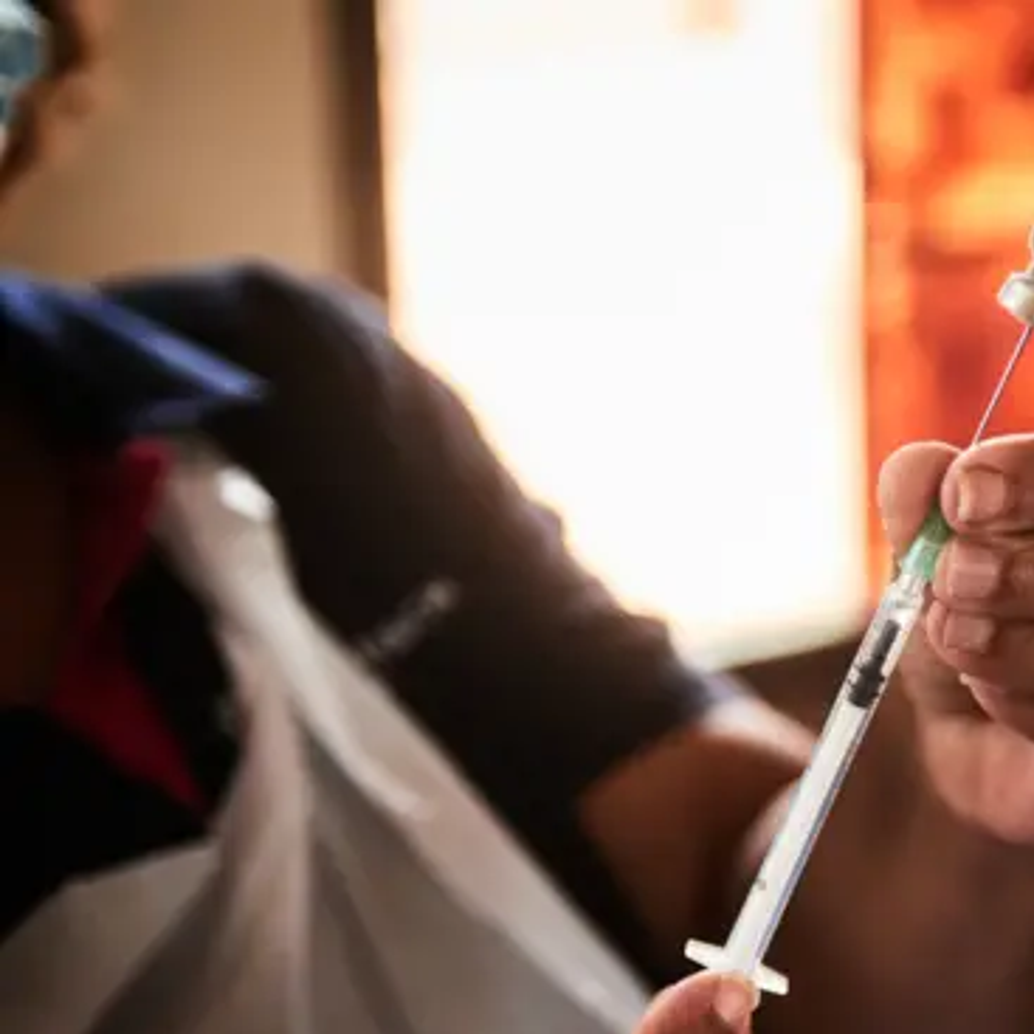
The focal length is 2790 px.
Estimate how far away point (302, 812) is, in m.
0.626
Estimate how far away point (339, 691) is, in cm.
64.9
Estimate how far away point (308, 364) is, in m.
0.675
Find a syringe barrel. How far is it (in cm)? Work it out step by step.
Location: (835, 750)
Endpoints: (739, 970), (942, 519)
Span in pixels = sqrt((942 - 739)^2 + (970 - 519)^2) = 495 px
Physical span: about 8.3 cm
Distance = focal length * physical span / span in pixels = 2790 * 8.3 / 495 = 46.8 cm
